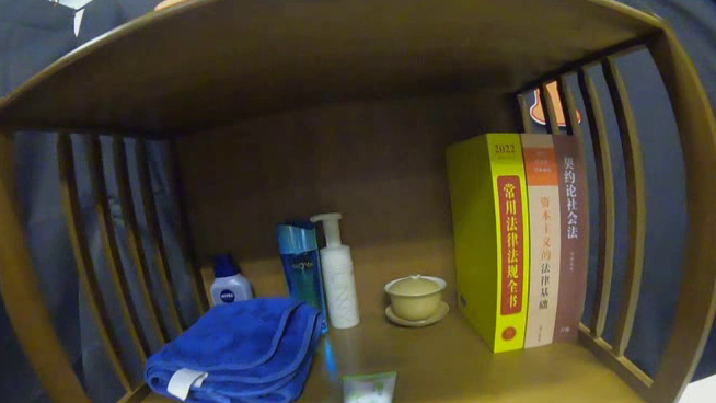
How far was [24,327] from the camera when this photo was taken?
0.218 m

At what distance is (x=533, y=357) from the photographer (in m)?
0.405

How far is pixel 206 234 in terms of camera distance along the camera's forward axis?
624 millimetres

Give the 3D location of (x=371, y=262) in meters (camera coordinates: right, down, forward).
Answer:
(0.025, 0.122, 0.627)

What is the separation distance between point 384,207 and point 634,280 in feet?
1.368

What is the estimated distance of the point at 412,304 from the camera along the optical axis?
0.547 m

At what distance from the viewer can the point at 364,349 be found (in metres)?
0.487

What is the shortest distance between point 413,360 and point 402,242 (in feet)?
0.809

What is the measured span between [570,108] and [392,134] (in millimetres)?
299

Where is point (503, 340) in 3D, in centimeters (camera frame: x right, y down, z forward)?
(20.7, 20.7, 43.3)

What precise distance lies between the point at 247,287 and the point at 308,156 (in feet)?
0.940

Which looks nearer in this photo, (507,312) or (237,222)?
(507,312)

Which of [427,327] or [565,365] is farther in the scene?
[427,327]

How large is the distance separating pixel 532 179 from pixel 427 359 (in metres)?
0.311

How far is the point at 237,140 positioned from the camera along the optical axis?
61.0cm

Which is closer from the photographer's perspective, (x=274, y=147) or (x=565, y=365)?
(x=565, y=365)

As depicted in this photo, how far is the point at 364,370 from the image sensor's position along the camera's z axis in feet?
1.392

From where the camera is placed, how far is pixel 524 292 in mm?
431

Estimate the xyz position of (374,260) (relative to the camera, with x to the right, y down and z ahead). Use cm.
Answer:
(3.0, 11.8, 62.7)

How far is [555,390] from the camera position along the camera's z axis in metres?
0.317

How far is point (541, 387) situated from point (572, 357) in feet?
0.307
